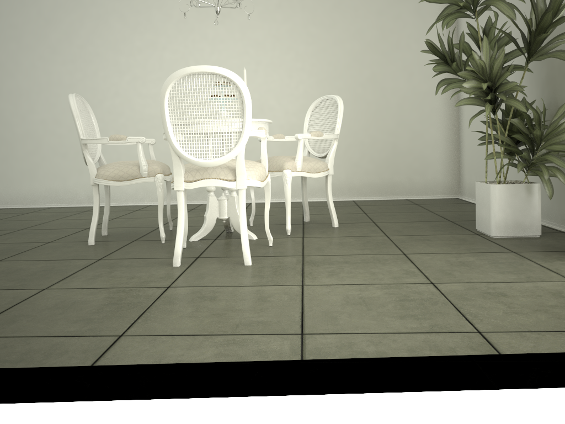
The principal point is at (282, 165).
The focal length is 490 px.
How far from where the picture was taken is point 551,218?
360cm

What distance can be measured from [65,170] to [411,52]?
172 inches

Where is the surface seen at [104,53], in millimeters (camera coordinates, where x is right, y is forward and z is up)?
(-2140, 5840, 1343)

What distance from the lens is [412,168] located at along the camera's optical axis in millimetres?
5724

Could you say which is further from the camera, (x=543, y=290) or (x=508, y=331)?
(x=543, y=290)

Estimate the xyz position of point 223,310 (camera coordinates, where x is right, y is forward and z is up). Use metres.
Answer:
(-0.23, 1.89, -0.56)

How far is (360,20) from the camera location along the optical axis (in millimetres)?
5693

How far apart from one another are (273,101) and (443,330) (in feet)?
14.4

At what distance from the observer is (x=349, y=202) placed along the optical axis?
550 cm

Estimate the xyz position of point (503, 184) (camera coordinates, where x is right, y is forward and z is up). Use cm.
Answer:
(155, 342, -13)

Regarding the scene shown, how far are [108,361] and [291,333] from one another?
58cm

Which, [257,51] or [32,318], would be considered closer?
[32,318]

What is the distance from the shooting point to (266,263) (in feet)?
8.77

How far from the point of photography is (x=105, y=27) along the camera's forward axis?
5830mm

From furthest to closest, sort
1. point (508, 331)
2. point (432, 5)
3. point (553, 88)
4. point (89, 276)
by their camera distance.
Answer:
point (432, 5) → point (553, 88) → point (89, 276) → point (508, 331)

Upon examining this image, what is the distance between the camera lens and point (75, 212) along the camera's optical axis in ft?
17.3

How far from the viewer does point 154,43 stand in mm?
5808

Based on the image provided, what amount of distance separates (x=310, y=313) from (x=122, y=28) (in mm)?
4980

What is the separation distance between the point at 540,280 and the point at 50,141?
5.50 metres

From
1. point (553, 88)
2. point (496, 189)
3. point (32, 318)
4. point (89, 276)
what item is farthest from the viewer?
point (553, 88)

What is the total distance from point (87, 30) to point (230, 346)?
5290mm

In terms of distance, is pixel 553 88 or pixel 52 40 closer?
pixel 553 88

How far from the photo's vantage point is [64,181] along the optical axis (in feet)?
19.4
